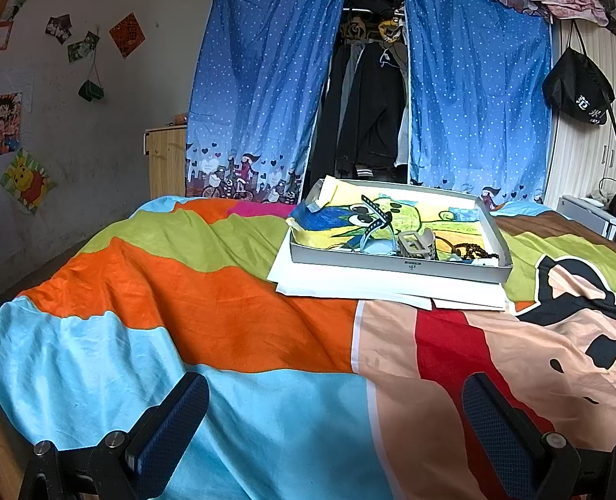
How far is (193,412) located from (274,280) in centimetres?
34.2

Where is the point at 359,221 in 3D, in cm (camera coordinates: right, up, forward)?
(9.5, 5.4, 55.2)

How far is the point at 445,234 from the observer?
0.505m

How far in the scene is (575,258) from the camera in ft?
1.497

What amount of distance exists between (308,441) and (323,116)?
1188 mm

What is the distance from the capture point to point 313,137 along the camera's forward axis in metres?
1.201

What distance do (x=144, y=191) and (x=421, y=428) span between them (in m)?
2.647

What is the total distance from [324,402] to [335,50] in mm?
1280

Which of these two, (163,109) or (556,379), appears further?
(163,109)

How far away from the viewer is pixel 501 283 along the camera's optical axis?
401 millimetres

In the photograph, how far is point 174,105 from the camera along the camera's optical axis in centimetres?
230.9

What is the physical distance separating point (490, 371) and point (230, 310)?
346 mm

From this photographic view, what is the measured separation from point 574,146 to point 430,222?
117.3cm

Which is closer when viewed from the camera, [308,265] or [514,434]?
[514,434]

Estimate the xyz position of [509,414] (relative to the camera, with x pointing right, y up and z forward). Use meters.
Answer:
(0.060, -0.047, 0.065)

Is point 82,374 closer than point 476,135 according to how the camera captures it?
Yes

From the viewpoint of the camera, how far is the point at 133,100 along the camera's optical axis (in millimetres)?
1940

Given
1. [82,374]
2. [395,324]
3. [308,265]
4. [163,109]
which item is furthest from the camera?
[163,109]

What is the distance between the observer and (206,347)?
30.8 centimetres

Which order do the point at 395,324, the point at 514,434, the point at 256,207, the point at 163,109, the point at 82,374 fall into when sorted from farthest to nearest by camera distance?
1. the point at 163,109
2. the point at 256,207
3. the point at 395,324
4. the point at 82,374
5. the point at 514,434

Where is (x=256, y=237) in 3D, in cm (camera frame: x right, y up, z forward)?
(-9.7, 2.5, 56.2)

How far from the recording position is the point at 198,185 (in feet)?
4.349

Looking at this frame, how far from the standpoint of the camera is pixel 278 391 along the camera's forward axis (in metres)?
0.247
